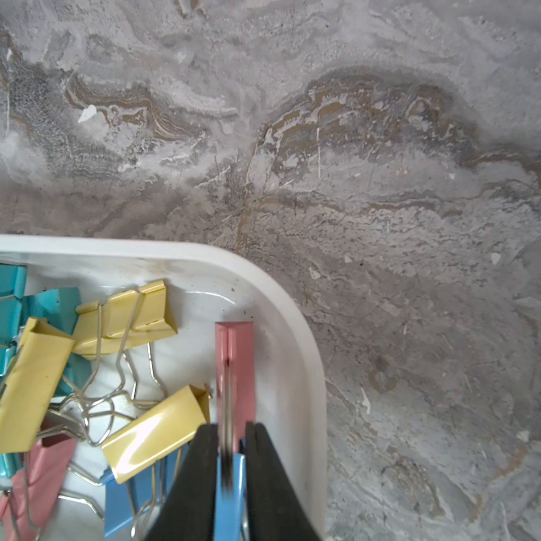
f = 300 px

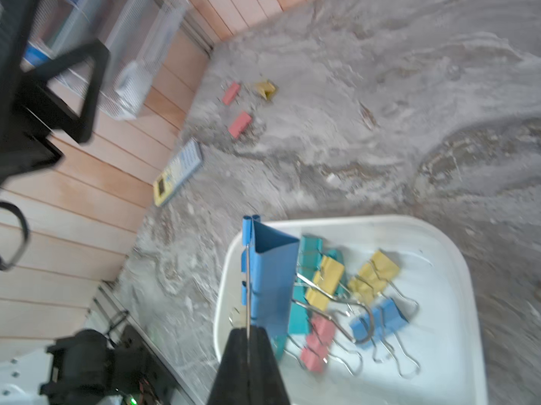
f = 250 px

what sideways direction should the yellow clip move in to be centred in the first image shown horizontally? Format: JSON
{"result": "right"}
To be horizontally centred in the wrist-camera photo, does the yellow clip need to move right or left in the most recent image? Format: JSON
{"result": "left"}
